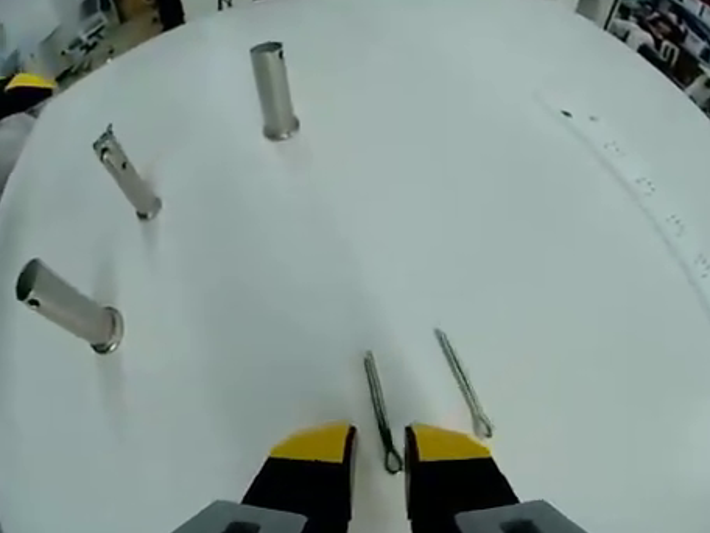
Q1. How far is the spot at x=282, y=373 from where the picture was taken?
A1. 5.3 inches

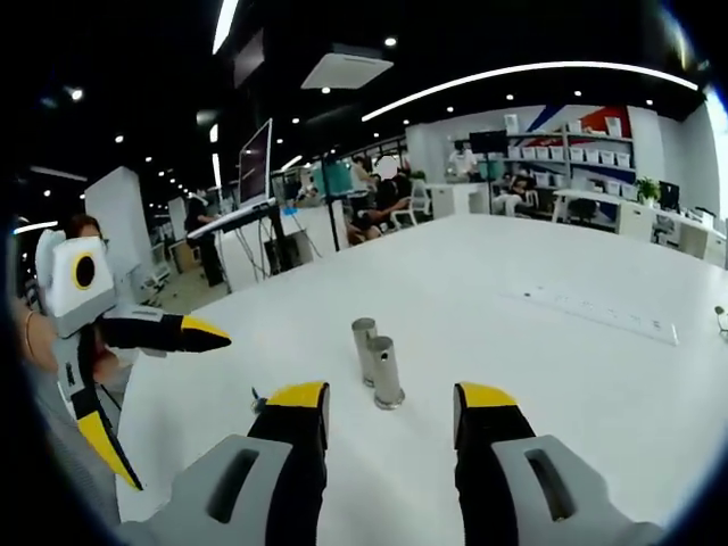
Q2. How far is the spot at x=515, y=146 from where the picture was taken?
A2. 163.5 inches

